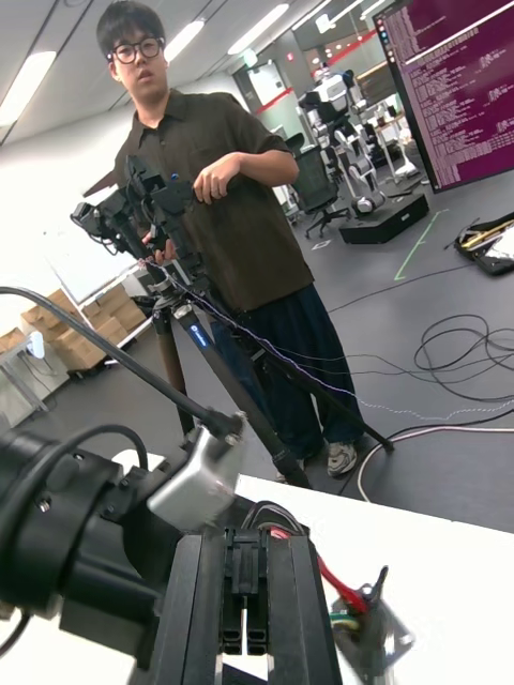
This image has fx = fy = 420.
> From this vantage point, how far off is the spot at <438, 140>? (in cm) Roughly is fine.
Roughly 161 centimeters
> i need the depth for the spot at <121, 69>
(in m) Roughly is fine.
Roughly 1.12 meters
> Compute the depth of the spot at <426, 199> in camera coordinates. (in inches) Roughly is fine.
Roughly 159 inches
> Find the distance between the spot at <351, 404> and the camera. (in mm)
Roughly 1672 millimeters
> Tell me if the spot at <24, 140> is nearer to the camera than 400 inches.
Yes
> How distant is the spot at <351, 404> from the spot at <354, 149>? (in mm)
Roughly 3186 millimeters
